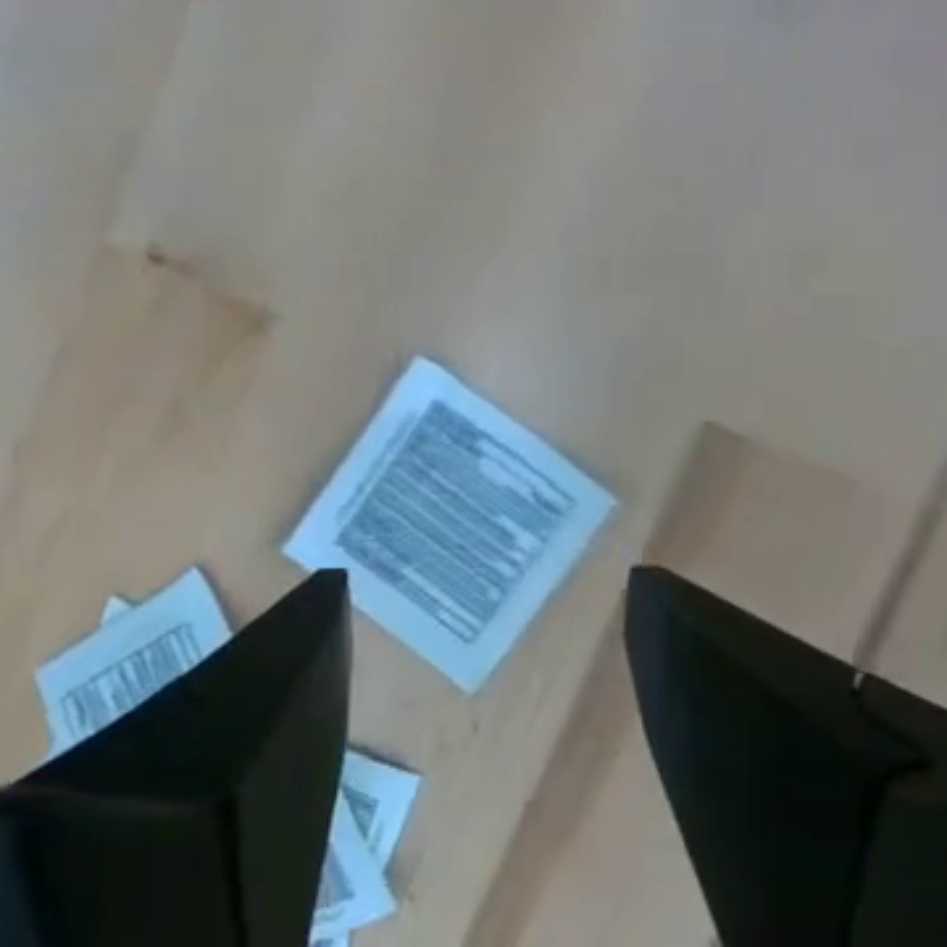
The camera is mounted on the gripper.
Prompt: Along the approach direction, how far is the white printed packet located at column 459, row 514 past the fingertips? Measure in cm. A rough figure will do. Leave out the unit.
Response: 6

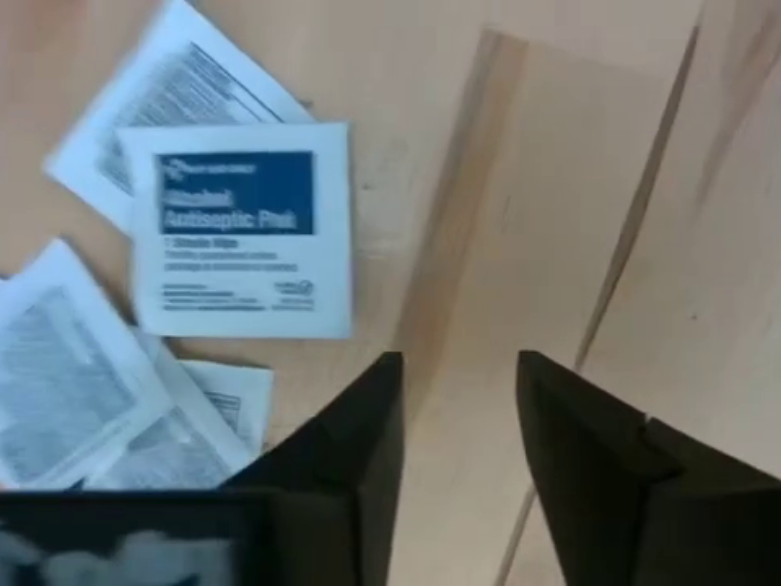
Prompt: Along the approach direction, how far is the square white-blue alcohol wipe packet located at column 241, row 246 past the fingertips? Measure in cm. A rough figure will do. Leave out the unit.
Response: 2

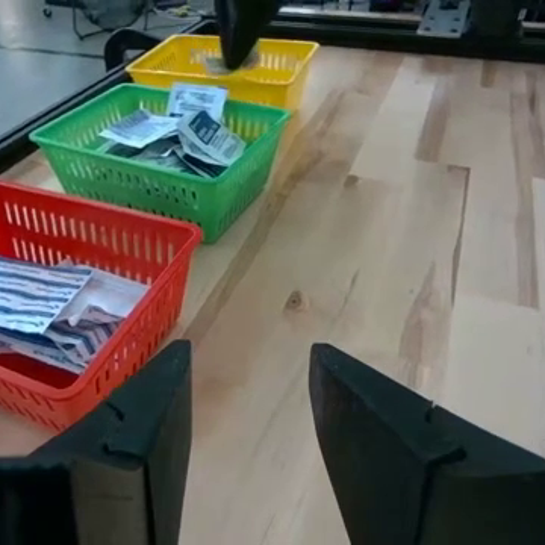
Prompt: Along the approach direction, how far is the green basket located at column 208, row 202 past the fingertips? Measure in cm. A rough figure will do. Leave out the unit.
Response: 21

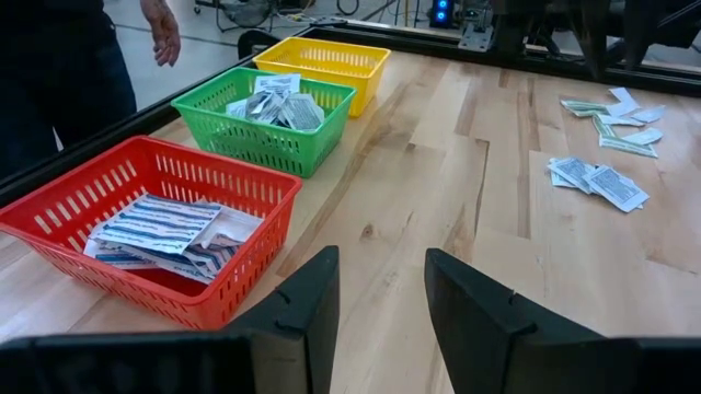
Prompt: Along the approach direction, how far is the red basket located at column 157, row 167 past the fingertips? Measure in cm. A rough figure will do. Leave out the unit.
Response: 18

